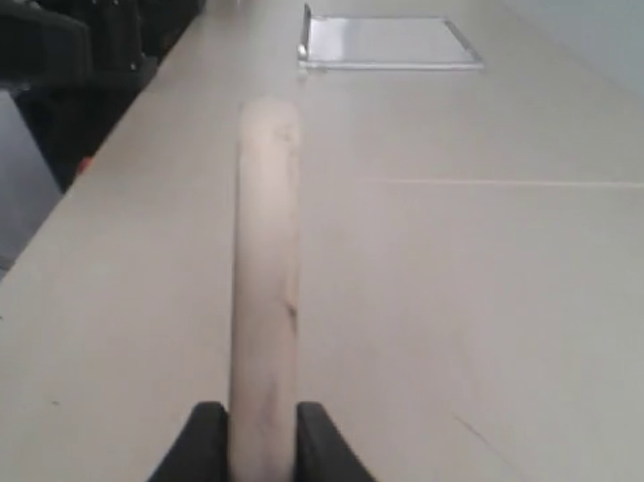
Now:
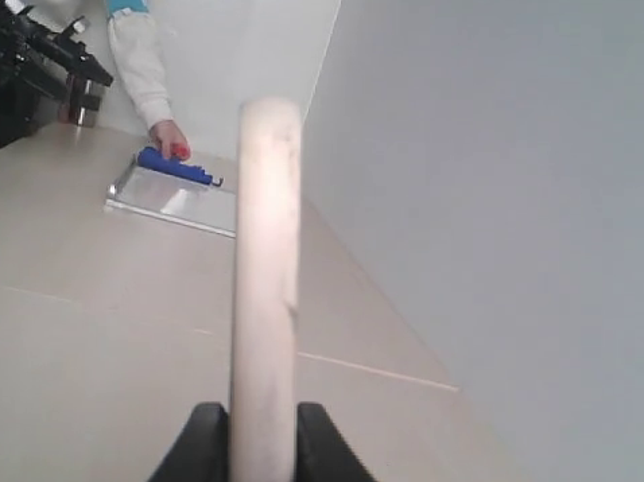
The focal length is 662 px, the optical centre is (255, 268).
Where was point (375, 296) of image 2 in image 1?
[620, 100]
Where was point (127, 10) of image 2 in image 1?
out of view
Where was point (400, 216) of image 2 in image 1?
out of view
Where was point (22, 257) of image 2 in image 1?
hidden
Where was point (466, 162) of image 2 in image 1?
out of view
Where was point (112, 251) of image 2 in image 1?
[326, 116]
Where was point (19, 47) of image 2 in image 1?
out of view
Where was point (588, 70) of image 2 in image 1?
out of view
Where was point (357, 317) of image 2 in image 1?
[608, 128]
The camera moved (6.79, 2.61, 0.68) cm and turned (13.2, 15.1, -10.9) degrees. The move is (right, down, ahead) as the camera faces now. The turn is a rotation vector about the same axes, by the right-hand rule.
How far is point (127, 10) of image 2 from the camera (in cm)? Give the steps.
In image 1: out of view, so can't triangulate
Depth by eye ≈ 179.4 cm
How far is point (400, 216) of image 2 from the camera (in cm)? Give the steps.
In image 1: out of view, so can't triangulate
Depth by eye ≈ 106.7 cm
